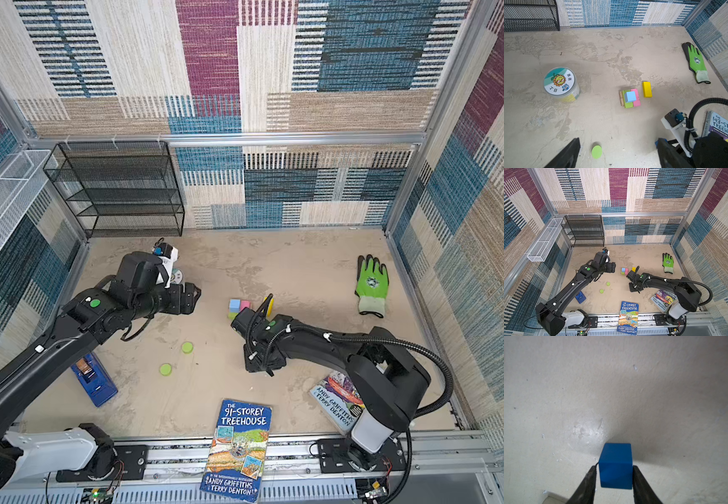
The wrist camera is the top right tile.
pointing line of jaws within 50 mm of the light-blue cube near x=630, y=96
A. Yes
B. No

B

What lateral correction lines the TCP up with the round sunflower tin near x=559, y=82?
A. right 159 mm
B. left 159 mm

B

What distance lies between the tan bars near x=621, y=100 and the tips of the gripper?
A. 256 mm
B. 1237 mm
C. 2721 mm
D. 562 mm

A

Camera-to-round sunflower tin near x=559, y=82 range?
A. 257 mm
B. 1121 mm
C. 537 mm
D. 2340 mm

A

